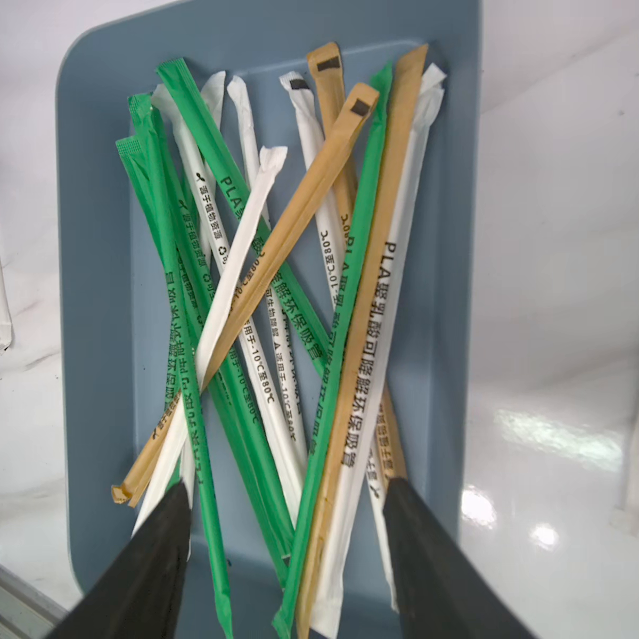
Q1. Based on this wrist cam shot, is the green straw near 380,83 left of where the TCP is now?
A1. No.

Q2. What is the depth gap between the gripper fingertips and the green straw near 380,83, along the approach direction only? Answer in centimeters.
A2. 10.4

Q3. Measure how far the green straw near 380,83 sits above or below the gripper's centerline in the wrist view. Answer in centimeters.
A3. up by 10.0

